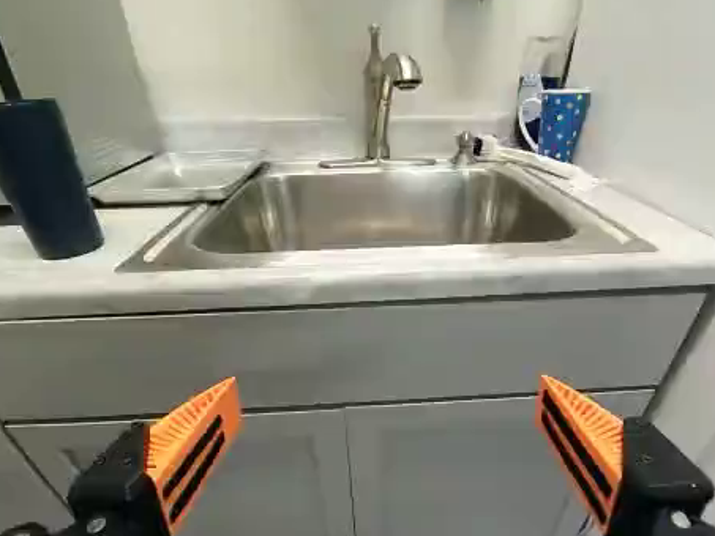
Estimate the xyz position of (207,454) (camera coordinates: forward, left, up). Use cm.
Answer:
(14.9, 6.0, -7.5)

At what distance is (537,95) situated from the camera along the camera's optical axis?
2.673ft

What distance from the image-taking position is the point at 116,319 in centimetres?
43.5

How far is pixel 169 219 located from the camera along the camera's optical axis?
595mm

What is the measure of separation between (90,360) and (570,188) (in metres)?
0.765

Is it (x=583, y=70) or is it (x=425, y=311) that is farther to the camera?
(x=583, y=70)

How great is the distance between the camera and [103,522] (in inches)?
4.00

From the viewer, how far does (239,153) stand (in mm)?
923

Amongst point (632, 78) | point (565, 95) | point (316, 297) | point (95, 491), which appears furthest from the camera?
point (565, 95)

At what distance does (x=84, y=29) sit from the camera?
67.8cm

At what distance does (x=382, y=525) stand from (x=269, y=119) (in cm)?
88.5

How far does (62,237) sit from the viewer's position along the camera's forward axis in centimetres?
47.3

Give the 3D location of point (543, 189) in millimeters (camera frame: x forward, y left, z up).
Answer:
(666, -333, 139)

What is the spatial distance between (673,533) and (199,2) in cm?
105.3

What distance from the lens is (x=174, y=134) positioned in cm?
92.6

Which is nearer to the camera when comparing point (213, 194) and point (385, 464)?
point (385, 464)

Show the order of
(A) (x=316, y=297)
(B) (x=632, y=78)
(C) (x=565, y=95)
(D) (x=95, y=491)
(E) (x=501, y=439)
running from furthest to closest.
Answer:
(C) (x=565, y=95) → (B) (x=632, y=78) → (E) (x=501, y=439) → (A) (x=316, y=297) → (D) (x=95, y=491)

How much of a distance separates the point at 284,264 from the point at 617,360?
0.450 metres

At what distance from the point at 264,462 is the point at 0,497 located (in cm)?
39.9

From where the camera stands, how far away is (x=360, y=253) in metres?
0.463

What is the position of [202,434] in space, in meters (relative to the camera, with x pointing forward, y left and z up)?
(0.144, 0.060, -0.065)

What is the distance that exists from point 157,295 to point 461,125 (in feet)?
2.529
